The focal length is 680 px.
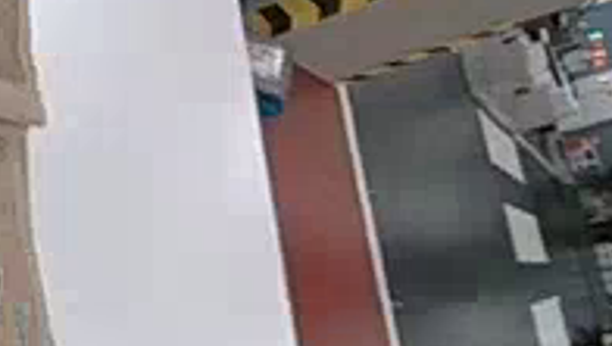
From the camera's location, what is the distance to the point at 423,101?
15.717ft

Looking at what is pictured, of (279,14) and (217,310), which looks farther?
(279,14)

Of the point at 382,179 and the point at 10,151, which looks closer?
the point at 10,151

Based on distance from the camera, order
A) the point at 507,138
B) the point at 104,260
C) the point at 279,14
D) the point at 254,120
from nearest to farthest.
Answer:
the point at 104,260, the point at 254,120, the point at 279,14, the point at 507,138

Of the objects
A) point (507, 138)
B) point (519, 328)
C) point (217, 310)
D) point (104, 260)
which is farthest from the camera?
point (507, 138)

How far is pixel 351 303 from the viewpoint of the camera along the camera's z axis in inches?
108.10

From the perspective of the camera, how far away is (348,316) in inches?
106.09

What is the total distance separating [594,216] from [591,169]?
949 mm

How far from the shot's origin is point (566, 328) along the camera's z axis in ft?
25.972

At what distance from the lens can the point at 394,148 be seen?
3.850 meters

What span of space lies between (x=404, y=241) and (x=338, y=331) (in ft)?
3.516

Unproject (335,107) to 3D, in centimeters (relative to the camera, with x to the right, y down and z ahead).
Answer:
(13.2, -31.1, 319.0)

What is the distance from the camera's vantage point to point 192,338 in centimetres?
36.7

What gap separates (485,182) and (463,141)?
57.6 centimetres

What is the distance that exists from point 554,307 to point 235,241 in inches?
305.93

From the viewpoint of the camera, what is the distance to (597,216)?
14.114 meters

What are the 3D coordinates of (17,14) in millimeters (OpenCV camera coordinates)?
(-124, -68, 276)

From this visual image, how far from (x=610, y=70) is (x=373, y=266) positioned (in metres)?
12.210

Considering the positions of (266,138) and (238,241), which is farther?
(266,138)

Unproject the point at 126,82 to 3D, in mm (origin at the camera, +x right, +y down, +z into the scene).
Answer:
(-101, -51, 372)

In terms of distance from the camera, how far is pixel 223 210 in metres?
0.426

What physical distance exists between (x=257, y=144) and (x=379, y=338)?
257.1 centimetres

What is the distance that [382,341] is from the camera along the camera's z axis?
9.662ft
